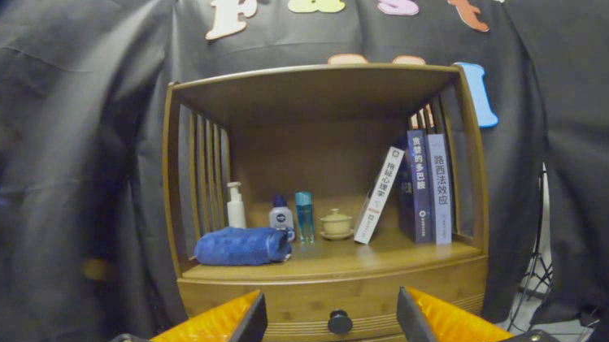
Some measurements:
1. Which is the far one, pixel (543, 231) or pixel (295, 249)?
pixel (543, 231)
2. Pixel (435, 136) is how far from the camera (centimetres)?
49.7
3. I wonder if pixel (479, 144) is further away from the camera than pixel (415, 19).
No
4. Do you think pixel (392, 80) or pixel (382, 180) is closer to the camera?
pixel (392, 80)
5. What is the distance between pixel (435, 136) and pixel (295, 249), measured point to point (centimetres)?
41.1
